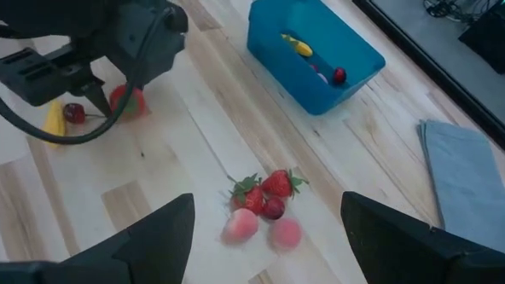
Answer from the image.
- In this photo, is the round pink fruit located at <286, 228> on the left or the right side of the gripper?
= right
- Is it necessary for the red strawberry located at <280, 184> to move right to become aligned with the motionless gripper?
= no
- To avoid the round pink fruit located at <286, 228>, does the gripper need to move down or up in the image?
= up
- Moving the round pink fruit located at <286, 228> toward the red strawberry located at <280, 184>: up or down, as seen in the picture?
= up
